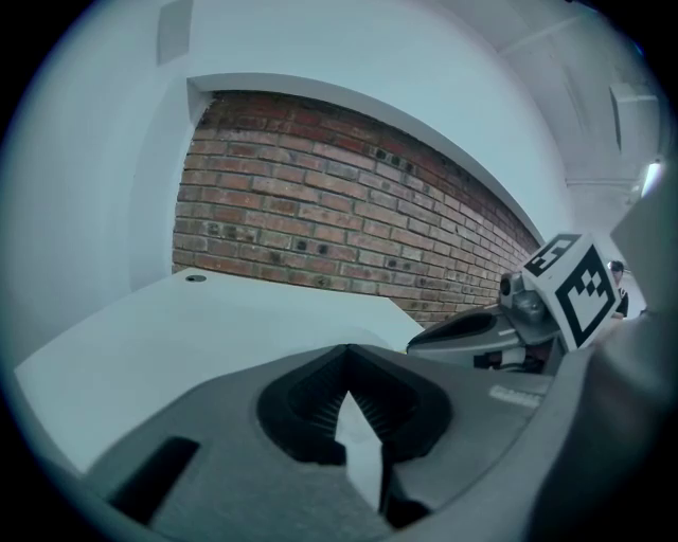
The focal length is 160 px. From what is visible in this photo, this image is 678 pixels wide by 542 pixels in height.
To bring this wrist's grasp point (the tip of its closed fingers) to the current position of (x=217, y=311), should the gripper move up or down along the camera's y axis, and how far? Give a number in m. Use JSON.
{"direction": "down", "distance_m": 0.039}

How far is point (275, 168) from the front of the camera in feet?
1.53

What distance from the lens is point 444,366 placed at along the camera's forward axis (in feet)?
0.21

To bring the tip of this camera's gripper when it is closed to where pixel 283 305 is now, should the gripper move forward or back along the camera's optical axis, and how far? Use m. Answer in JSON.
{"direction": "forward", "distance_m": 0.303}

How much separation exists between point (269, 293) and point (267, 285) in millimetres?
66

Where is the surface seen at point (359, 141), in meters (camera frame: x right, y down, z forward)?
(0.066, -0.484, 0.502)

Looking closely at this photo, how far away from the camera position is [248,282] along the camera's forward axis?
498mm

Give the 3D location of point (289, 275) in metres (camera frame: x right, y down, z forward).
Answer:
(-0.189, 0.020, 0.560)

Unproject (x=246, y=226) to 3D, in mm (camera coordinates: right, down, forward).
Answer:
(-326, -152, 489)

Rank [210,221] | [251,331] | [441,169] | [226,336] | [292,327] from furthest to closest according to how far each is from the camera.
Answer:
[441,169] → [210,221] → [292,327] → [251,331] → [226,336]

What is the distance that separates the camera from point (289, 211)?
1.681 feet

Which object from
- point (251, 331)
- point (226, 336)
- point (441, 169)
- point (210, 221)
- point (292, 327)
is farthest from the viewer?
point (441, 169)

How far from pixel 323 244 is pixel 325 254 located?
0.04 meters

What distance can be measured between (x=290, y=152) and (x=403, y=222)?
0.50 meters

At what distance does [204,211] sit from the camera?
0.44 meters

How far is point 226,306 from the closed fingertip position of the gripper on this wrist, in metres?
0.36

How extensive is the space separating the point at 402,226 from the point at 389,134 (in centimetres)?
38.1

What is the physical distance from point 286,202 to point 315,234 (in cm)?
14.7

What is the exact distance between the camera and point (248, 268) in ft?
1.71

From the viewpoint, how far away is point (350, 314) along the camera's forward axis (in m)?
0.45

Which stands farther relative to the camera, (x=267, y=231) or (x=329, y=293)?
(x=329, y=293)

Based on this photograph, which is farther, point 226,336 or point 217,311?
point 217,311

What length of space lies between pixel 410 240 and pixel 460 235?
324 millimetres

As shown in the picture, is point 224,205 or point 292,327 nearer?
point 292,327

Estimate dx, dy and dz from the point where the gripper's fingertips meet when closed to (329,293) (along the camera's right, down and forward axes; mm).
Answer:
(-52, 32, 468)

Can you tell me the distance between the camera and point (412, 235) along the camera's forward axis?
0.64m

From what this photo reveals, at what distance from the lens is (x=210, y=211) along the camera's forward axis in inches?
17.49
